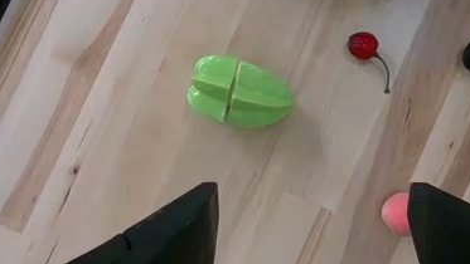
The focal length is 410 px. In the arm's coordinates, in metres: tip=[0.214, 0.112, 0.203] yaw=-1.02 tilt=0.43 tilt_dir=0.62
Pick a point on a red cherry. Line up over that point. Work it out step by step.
Red cherry: at (364, 45)
Where the gripper would land: (307, 178)
Gap right in the picture ~ 0.045 m
Gap up in the picture ~ 0.104 m
Picture right, in the arm's axes = (cos(yaw), sin(yaw)) = (cos(-1.02), sin(-1.02)) = (0.523, -0.852)
Picture up, in the arm's axes = (-sin(yaw), cos(yaw)) = (0.852, 0.523)
Move = gap right * picture right + gap up * picture up = 0.045 * (0.523, -0.852) + 0.104 * (0.852, 0.523) = (0.112, 0.016) m
Target = tip + move = (0.214, 0.112) + (0.112, 0.016) = (0.326, 0.128) m
Distance to move = sqrt(0.112**2 + 0.016**2) = 0.113 m
Lined up before moving (within 0.02 m)? 0.113 >= 0.02, so no
